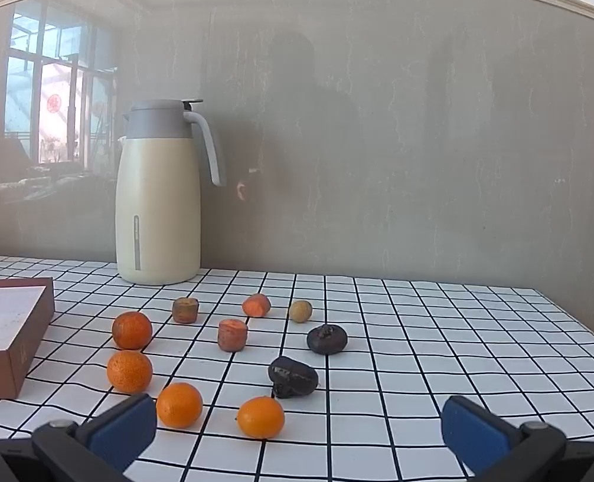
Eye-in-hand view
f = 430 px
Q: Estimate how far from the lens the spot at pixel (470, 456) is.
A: ~10.2 centimetres.
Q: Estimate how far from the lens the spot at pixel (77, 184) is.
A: ~75.0 centimetres.
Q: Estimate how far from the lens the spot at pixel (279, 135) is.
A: ~71.6 centimetres.
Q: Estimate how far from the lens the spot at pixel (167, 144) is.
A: ~60.2 centimetres.
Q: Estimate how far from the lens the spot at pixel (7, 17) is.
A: ~69.4 centimetres.
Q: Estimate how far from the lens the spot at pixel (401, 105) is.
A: ~69.4 centimetres.
